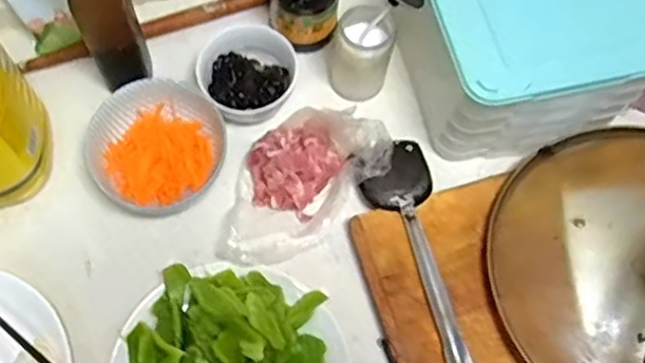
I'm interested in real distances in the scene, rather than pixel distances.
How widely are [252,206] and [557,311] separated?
327mm

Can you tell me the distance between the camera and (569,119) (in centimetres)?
74.8

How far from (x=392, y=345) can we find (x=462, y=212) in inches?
6.31

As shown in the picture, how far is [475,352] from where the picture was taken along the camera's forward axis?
70.2 centimetres

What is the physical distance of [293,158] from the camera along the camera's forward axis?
0.757m

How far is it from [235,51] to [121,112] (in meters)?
0.150

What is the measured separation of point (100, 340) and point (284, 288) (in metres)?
0.200

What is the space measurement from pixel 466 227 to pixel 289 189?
191 mm

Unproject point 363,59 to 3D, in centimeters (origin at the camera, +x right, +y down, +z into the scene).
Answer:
(4.3, -13.1, 73.8)

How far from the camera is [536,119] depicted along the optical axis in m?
0.727

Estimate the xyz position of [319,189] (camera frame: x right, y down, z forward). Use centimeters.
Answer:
(-0.5, 0.8, 77.5)

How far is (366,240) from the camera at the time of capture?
2.437ft

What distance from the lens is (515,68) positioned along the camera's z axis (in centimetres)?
67.0

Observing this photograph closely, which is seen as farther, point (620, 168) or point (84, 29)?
point (620, 168)

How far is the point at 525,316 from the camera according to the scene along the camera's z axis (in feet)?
2.296

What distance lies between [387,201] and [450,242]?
77mm

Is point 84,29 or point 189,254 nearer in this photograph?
point 84,29

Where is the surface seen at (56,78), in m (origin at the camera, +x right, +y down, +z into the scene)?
(-0.322, -0.124, 0.801)

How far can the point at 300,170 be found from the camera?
0.761 metres

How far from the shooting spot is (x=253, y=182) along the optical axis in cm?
78.1
